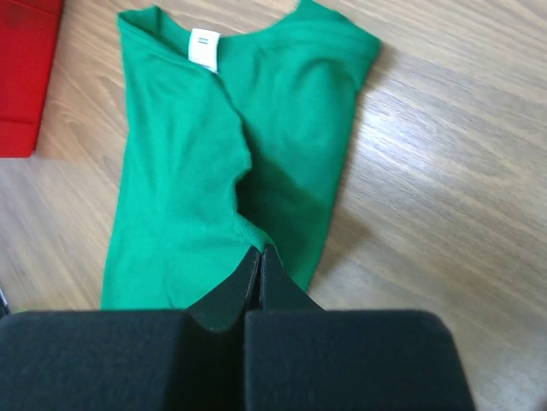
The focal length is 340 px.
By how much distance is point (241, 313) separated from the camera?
76 millimetres

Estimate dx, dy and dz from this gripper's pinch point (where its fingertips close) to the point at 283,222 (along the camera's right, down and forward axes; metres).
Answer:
(0.011, -0.010, 0.070)

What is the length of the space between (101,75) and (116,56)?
1.42 inches

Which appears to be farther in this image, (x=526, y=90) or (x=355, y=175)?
(x=355, y=175)

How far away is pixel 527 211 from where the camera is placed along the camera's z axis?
151mm

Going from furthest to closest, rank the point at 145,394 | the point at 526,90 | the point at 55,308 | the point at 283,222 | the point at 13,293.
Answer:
1. the point at 13,293
2. the point at 55,308
3. the point at 283,222
4. the point at 526,90
5. the point at 145,394

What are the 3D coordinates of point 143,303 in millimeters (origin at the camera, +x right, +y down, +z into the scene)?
(-128, 92, 321)

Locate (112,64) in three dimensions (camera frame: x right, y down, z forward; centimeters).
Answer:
(-17.2, -15.0, 34.9)

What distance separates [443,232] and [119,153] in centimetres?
31.5

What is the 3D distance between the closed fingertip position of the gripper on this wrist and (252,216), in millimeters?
84

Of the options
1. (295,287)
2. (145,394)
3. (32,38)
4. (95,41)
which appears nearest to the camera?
(145,394)

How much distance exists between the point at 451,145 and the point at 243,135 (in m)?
0.13

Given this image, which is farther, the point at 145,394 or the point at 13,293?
the point at 13,293

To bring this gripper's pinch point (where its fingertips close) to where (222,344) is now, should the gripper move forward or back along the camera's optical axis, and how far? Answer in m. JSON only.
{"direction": "back", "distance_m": 0.102}

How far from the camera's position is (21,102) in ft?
1.41

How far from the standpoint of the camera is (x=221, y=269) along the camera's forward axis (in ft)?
0.82

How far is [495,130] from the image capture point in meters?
0.16

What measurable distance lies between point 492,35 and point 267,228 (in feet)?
0.52

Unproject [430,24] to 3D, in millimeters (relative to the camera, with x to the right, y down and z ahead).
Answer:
(79, -94, 171)

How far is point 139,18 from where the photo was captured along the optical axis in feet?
0.94

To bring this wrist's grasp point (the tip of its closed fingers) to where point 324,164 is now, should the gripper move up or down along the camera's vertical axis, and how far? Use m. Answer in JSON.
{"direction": "up", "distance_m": 0.044}

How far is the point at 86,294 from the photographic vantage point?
41.1 centimetres

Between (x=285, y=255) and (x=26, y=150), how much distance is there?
0.45 metres

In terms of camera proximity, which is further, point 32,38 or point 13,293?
point 13,293

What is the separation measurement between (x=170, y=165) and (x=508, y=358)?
0.837ft

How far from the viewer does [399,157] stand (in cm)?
18.3

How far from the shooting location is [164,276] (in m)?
0.30
